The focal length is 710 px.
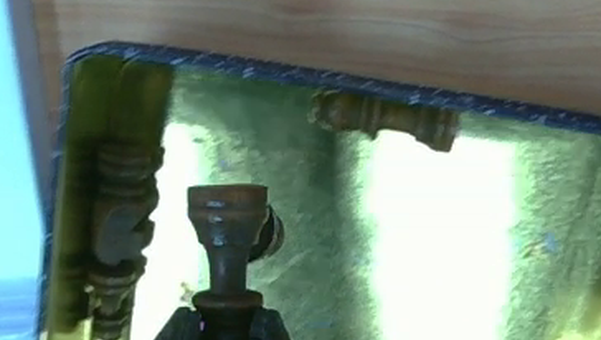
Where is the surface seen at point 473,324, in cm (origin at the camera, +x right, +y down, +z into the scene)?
(5.6, 5.1, 23.3)

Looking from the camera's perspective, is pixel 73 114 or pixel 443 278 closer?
pixel 73 114

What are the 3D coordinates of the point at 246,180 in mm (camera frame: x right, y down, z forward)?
(-18, 4, 229)

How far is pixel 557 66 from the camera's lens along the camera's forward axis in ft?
0.72

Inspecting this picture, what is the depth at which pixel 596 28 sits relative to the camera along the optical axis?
0.717 ft

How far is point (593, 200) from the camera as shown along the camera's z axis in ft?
0.73

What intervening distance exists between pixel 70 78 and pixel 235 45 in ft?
0.21

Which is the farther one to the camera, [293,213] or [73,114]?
[293,213]

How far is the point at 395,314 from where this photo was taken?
0.768ft

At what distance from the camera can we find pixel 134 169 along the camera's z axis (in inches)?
8.49

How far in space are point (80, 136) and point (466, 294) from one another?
0.429 feet

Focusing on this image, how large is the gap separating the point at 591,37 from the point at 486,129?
40 mm

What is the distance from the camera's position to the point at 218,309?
0.453 feet

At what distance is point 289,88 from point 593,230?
0.10 metres

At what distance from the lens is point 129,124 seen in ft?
0.70

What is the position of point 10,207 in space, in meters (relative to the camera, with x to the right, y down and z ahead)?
(-0.091, 0.012, 0.218)

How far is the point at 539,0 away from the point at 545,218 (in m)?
0.07

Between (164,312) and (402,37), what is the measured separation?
4.67 inches

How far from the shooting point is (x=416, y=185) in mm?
227

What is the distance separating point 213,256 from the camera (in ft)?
0.47

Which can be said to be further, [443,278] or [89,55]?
[443,278]
